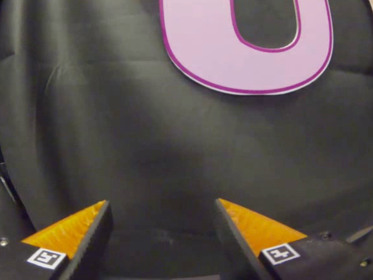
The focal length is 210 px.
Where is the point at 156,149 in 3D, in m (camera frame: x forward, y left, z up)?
(0.317, 0.044, -0.016)

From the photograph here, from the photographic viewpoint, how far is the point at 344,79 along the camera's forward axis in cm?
27.2

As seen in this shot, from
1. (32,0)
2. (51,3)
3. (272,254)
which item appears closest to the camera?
(272,254)

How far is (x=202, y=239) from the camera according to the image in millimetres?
395

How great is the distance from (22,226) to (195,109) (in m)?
0.363

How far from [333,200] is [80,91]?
0.548 meters

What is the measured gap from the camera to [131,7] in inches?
9.36

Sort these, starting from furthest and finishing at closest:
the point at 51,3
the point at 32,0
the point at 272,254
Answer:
1. the point at 51,3
2. the point at 32,0
3. the point at 272,254

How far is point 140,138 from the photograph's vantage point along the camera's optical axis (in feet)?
1.016

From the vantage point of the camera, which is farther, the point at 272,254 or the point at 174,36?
the point at 174,36

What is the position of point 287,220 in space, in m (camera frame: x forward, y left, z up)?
(0.381, -0.215, -0.197)

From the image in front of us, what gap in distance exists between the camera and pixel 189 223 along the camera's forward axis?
37.7 centimetres

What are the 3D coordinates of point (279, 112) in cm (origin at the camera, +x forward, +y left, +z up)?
(29.7, -14.1, 4.5)

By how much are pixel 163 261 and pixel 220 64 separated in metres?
0.473

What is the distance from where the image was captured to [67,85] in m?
0.266

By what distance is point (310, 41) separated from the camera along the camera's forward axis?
0.245m

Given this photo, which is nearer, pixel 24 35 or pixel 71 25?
pixel 24 35

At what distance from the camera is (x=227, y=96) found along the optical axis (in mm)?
288

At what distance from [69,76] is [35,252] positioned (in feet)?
0.920

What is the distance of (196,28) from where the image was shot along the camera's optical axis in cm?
24.8

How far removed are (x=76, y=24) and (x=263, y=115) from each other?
0.324m

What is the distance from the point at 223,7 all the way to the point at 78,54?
0.224 metres

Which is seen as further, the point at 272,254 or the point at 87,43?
the point at 87,43
